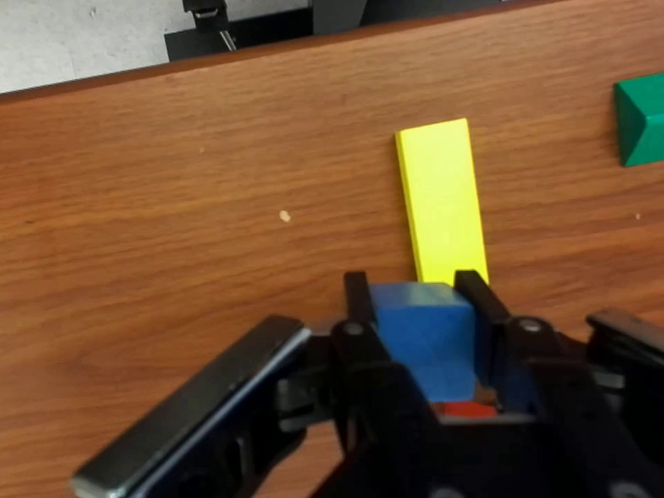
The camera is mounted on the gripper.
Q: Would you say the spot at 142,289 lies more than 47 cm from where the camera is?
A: Nope
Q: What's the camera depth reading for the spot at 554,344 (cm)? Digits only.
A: 12.0
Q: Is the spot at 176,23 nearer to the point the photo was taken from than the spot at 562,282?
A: Nope
